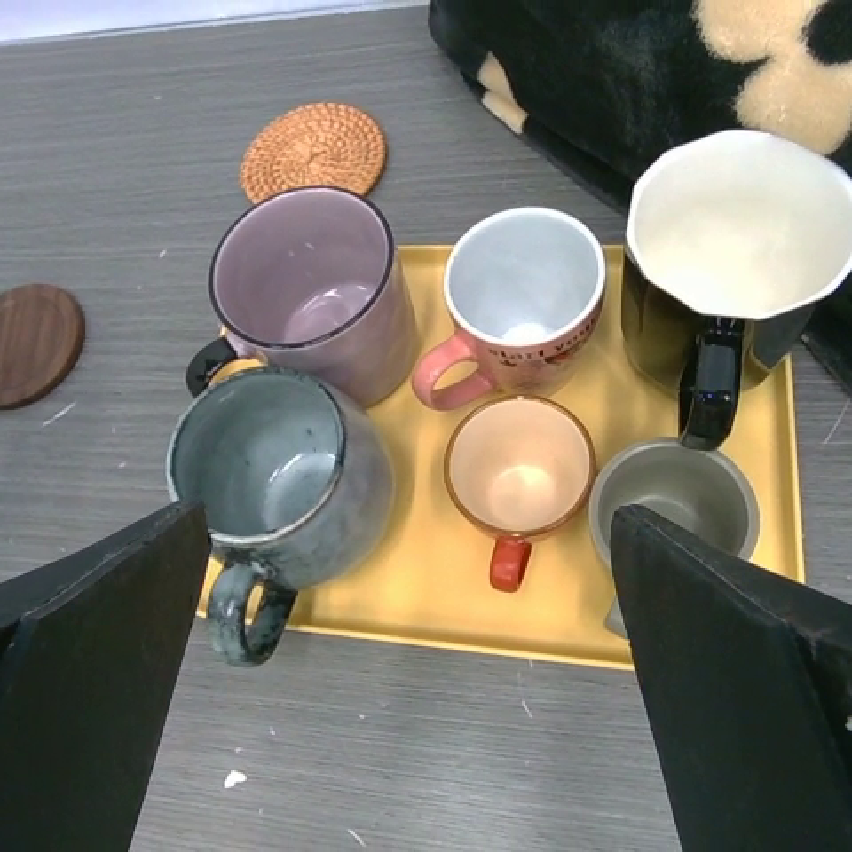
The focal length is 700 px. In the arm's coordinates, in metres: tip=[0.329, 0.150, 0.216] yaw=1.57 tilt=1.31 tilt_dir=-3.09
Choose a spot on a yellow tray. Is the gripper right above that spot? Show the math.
Yellow tray: at (419, 593)
Spot straight below the gripper: (494, 643)
Gap right in the image ≈ -0.036 m
Gap up in the image ≈ 0.025 m
Image right, in the arm's axes = (cos(yaw), sin(yaw)) = (cos(1.57), sin(1.57)) = (0.001, 1.000)
Image up, in the arm's axes = (-sin(yaw), cos(yaw)) = (-1.000, 0.001)
Move = gap right × image right + gap up × image up = -0.036 × (0.001, 1.000) + 0.025 × (-1.000, 0.001) = (-0.025, -0.036) m
Target = tip + move = (0.329, 0.150) + (-0.025, -0.036) = (0.304, 0.114) m
Length of the move = √((-0.025)² + (-0.036)²) = 0.044 m
Lined up (within 0.02 m)? 0.044 ≥ 0.02, so no
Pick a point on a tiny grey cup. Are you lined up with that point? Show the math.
Tiny grey cup: at (693, 487)
Spot straight below the gripper: (494, 643)
Gap right in the image ≈ 0.094 m
Gap up in the image ≈ 0.061 m
Image right, in the arm's axes = (cos(yaw), sin(yaw)) = (cos(1.57), sin(1.57)) = (0.001, 1.000)
Image up, in the arm's axes = (-sin(yaw), cos(yaw)) = (-1.000, 0.001)
Move = gap right × image right + gap up × image up = 0.094 × (0.001, 1.000) + 0.061 × (-1.000, 0.001) = (-0.061, 0.094) m
Target = tip + move = (0.329, 0.150) + (-0.061, 0.094) = (0.268, 0.244) m
Length of the move = √((-0.061)² + 0.094²) = 0.112 m
Lined up (within 0.02 m)? 0.112 ≥ 0.02, so no
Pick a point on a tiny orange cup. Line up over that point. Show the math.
Tiny orange cup: at (519, 469)
Spot straight below the gripper: (494, 643)
Gap right in the image ≈ 0.017 m
Gap up in the image ≈ 0.082 m
Image right, in the arm's axes = (cos(yaw), sin(yaw)) = (cos(1.57), sin(1.57)) = (0.001, 1.000)
Image up, in the arm's axes = (-sin(yaw), cos(yaw)) = (-1.000, 0.001)
Move = gap right × image right + gap up × image up = 0.017 × (0.001, 1.000) + 0.082 × (-1.000, 0.001) = (-0.082, 0.017) m
Target = tip + move = (0.329, 0.150) + (-0.082, 0.017) = (0.247, 0.167) m
Length of the move = √((-0.082)² + 0.017²) = 0.084 m
Lined up to begin with (within 0.02 m)? 0.084 ≥ 0.02, so no
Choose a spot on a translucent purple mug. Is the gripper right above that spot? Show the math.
Translucent purple mug: at (309, 297)
Spot straight below the gripper: (494, 643)
Gap right in the image ≈ -0.093 m
Gap up in the image ≈ 0.190 m
Image right, in the arm's axes = (cos(yaw), sin(yaw)) = (cos(1.57), sin(1.57)) = (0.001, 1.000)
Image up, in the arm's axes = (-sin(yaw), cos(yaw)) = (-1.000, 0.001)
Move = gap right × image right + gap up × image up = -0.093 × (0.001, 1.000) + 0.190 × (-1.000, 0.001) = (-0.190, -0.093) m
Target = tip + move = (0.329, 0.150) + (-0.190, -0.093) = (0.139, 0.057) m
Length of the move = √((-0.190)² + (-0.093)²) = 0.212 m
Lined up (within 0.02 m)? 0.212 ≥ 0.02, so no
